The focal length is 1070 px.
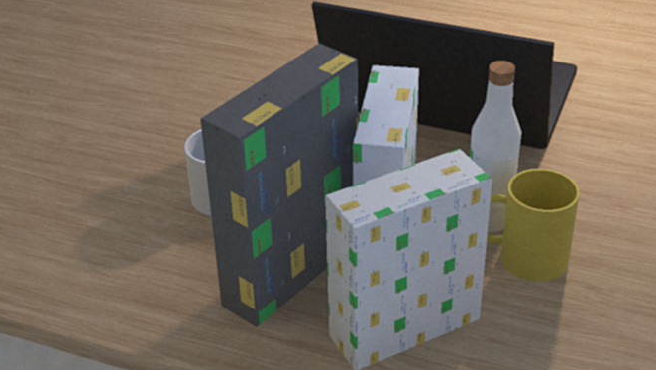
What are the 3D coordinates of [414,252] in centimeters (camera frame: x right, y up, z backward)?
(9.2, -7.2, -114.1)

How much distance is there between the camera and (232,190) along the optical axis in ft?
3.769

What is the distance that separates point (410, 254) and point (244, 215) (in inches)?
7.25

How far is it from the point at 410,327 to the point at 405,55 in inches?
16.81

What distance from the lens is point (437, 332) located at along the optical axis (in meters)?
1.240

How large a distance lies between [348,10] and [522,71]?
0.809ft

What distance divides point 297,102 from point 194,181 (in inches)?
11.95

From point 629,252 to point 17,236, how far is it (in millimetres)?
790

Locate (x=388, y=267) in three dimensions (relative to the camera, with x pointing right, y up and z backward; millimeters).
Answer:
(64, -87, -1134)

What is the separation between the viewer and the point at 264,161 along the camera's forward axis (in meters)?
1.141

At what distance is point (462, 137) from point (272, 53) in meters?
0.378

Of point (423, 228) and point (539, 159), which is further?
point (539, 159)

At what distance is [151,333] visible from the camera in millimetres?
1257

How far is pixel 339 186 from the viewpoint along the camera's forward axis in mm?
1285

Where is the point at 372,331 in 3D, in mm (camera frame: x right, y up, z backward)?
(48, -161, -1181)

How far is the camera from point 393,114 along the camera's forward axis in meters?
1.240

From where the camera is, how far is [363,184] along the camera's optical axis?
3.712 ft

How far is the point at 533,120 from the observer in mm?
1483

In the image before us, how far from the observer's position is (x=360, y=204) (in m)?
1.104
